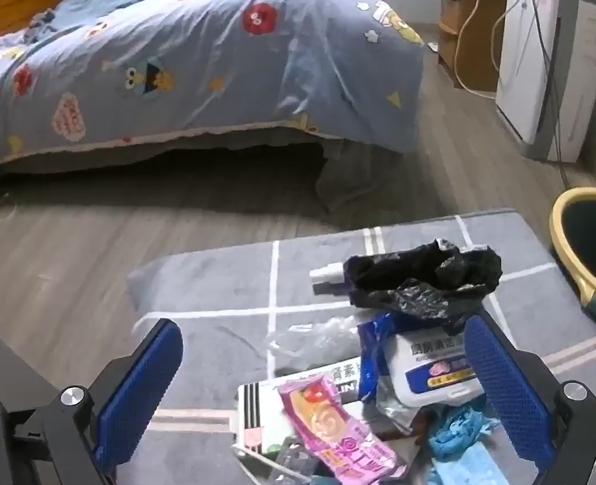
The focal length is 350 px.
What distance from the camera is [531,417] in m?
0.062

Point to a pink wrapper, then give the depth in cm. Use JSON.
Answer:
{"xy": [342, 433], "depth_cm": 22.8}

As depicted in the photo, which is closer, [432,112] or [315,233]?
[315,233]

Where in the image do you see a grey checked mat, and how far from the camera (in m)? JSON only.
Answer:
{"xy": [211, 290], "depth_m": 0.406}

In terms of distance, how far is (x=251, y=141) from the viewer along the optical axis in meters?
0.834

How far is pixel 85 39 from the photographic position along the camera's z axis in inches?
29.58

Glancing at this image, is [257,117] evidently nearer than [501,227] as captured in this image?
No

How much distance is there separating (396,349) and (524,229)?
11.85 inches

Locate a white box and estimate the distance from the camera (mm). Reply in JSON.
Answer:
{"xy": [262, 410], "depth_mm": 274}

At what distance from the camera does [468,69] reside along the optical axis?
136.0 cm

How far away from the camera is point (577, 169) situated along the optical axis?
0.898 m

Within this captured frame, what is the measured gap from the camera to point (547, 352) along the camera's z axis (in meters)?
0.288

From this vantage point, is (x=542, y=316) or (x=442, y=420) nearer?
(x=442, y=420)

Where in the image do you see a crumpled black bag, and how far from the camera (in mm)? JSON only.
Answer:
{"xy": [425, 279], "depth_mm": 265}

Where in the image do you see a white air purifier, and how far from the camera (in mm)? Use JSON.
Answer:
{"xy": [553, 67], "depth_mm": 732}

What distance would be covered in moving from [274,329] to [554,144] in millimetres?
1089

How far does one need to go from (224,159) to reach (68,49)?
24.87 inches

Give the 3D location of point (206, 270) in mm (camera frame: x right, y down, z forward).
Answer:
(-115, 35, 429)

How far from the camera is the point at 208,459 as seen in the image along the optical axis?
0.866ft

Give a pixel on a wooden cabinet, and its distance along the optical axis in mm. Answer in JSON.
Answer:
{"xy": [467, 33], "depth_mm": 1240}

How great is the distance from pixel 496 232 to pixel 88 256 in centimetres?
91.7

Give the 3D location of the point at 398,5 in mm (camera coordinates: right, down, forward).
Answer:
(867, -2105, 2525)

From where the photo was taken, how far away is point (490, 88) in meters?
1.385
